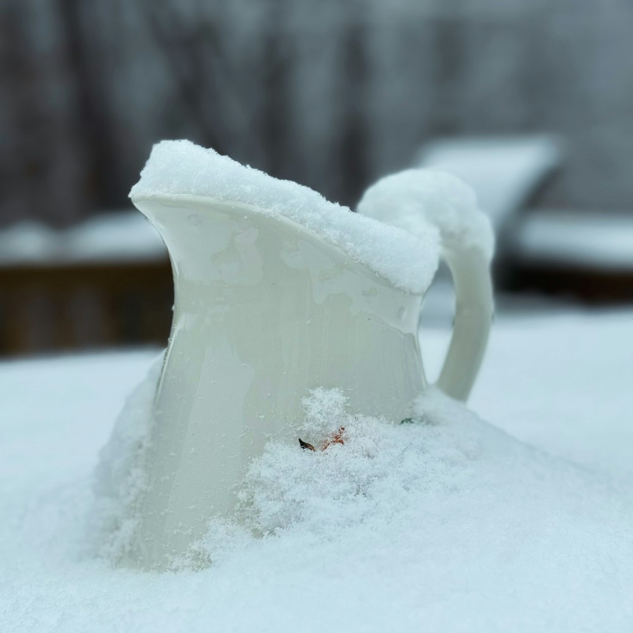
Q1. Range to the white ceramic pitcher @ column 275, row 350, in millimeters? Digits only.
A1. 528

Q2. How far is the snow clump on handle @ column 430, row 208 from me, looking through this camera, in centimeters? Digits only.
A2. 59.2

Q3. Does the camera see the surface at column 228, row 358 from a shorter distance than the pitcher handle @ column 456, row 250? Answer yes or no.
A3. Yes

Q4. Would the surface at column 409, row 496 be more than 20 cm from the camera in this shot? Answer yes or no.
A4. Yes

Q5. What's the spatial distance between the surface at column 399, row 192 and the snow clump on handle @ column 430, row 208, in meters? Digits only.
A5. 0.018

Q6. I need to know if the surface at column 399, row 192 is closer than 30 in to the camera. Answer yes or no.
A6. Yes

